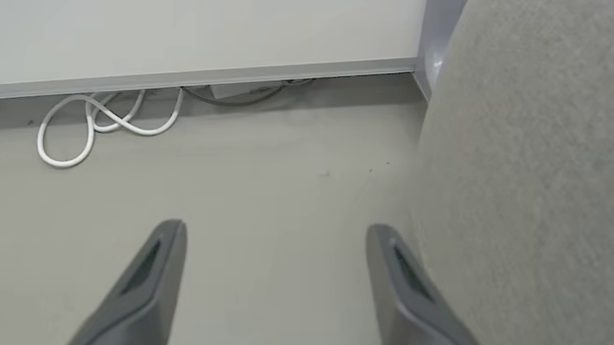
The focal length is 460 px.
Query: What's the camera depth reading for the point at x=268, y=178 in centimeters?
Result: 55.5
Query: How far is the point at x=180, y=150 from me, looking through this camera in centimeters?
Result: 59.4
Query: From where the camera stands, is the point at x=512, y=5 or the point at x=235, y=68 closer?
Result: point at x=512, y=5
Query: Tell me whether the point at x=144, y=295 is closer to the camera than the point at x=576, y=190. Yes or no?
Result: yes
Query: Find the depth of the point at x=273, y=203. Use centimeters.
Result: 52.3
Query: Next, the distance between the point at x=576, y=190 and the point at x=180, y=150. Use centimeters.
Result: 51.2
